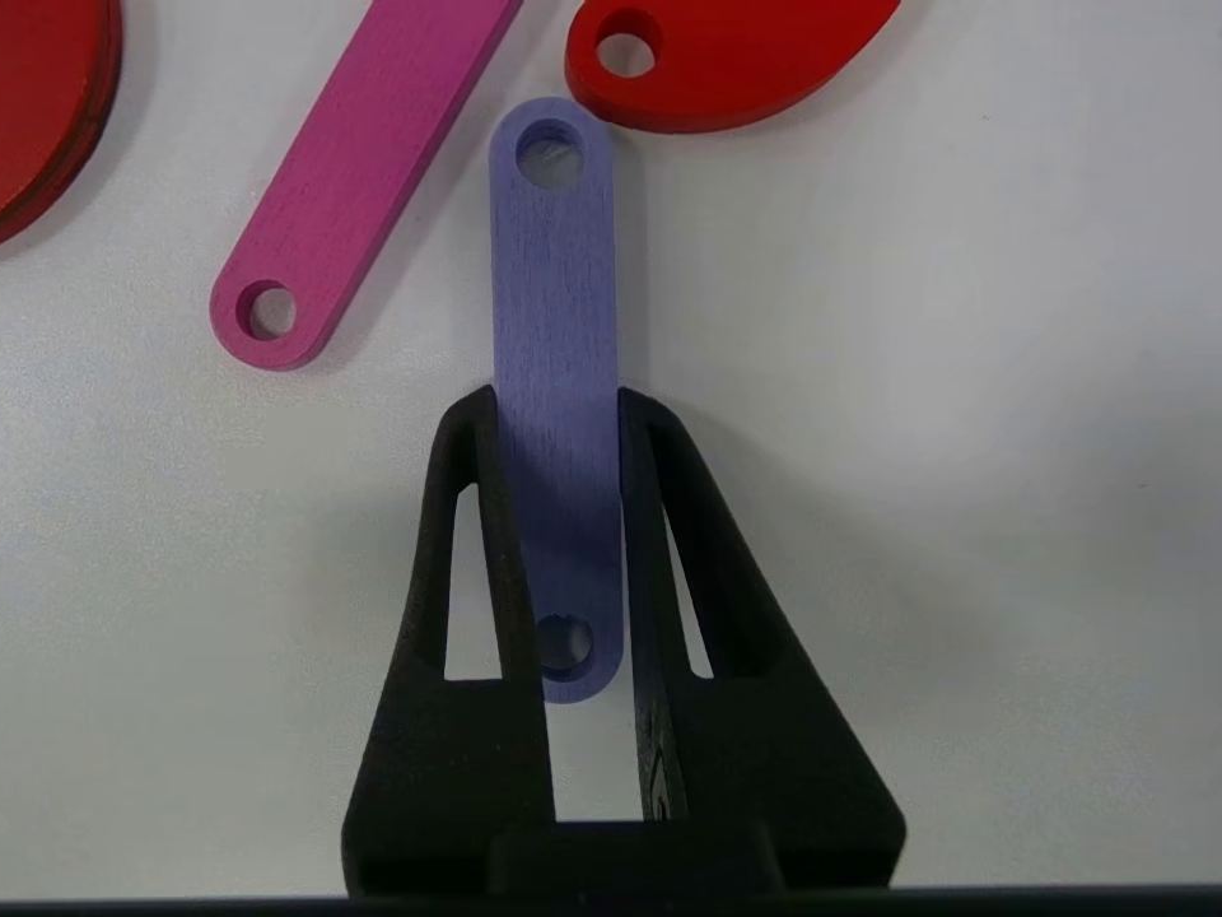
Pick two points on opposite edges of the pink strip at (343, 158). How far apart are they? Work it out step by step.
Real size ≈ 1.9 cm
Endpoints: (298, 132), (410, 197)
Apparent size = √((410 − 298)² + (197 − 132)²) = 129 px
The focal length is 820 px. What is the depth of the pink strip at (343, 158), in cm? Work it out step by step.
Distance = focal length × real size / apparent size = 820 × 1.9 / 129 = 12.1 cm
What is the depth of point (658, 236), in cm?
11.8
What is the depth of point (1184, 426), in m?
0.113
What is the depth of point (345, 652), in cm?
12.2
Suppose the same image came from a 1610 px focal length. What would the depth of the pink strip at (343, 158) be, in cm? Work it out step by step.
Distance = focal length × real size / apparent size = 1610 × 1.9 / 129 = 23.7 cm
